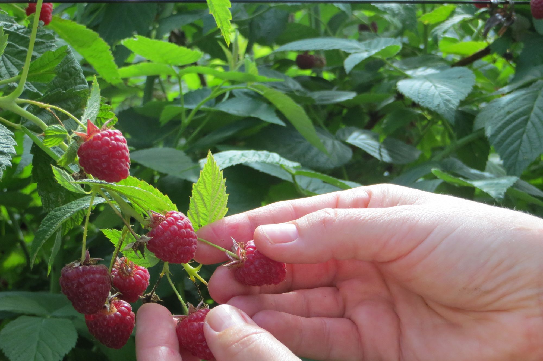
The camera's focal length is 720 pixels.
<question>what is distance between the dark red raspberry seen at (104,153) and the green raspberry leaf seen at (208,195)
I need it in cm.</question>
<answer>4.8 centimeters</answer>
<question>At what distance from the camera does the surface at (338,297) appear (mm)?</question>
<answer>341 millimeters</answer>
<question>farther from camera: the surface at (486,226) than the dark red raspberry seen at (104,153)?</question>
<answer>Yep</answer>
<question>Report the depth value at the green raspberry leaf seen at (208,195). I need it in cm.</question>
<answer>27.2 centimeters</answer>
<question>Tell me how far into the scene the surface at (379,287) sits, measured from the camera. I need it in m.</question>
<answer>0.338 meters</answer>
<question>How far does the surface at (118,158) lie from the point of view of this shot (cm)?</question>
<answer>24.3 centimeters</answer>
